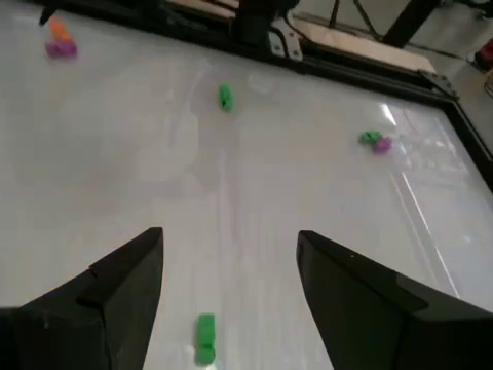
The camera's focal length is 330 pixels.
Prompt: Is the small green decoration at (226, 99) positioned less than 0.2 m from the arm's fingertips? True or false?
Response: false

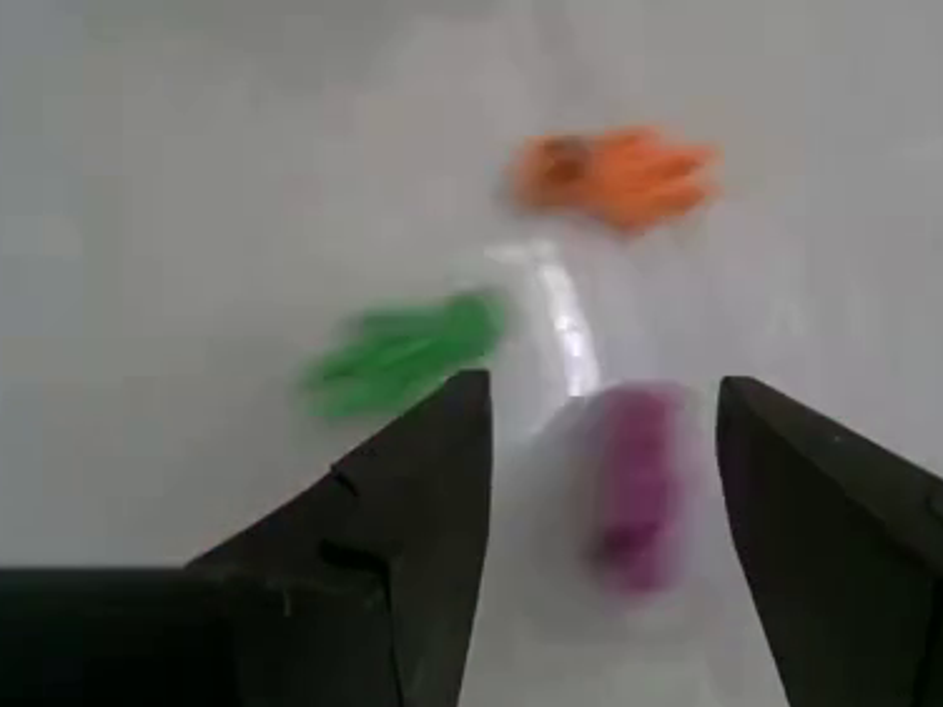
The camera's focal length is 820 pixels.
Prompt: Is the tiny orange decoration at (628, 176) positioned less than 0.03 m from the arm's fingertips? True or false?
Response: false

